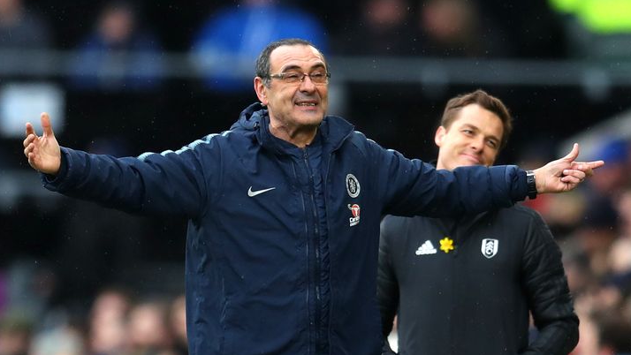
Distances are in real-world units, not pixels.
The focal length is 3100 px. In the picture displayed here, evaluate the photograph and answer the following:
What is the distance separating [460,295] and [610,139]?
12572 millimetres

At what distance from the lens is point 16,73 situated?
24979 mm

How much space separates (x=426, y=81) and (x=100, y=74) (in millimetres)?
2696

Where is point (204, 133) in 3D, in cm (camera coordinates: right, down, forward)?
(-88, -35, 2470)

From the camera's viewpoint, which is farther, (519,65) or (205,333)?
(519,65)

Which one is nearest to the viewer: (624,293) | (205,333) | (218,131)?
(205,333)

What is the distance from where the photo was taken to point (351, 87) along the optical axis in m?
24.7

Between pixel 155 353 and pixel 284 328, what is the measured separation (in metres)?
9.98

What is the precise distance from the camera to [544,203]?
24.8 m

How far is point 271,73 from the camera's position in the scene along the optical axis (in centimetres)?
1228

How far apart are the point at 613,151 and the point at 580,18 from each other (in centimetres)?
287

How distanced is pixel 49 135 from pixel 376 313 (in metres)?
1.67

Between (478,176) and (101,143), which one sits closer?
(478,176)

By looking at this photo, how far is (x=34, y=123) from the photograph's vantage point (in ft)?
82.0

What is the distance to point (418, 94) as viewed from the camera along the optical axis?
80.9 ft

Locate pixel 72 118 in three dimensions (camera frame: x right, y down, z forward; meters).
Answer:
(-1.96, -0.47, 25.00)

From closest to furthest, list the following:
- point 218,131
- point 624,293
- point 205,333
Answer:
point 205,333 → point 624,293 → point 218,131

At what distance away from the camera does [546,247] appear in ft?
42.7

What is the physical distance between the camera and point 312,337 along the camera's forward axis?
11602mm

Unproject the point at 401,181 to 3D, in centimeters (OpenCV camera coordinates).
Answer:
(35, 2, 1248)

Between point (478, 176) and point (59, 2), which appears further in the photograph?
point (59, 2)

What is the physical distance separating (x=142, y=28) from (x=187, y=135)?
1726mm

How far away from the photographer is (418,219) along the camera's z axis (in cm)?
1331
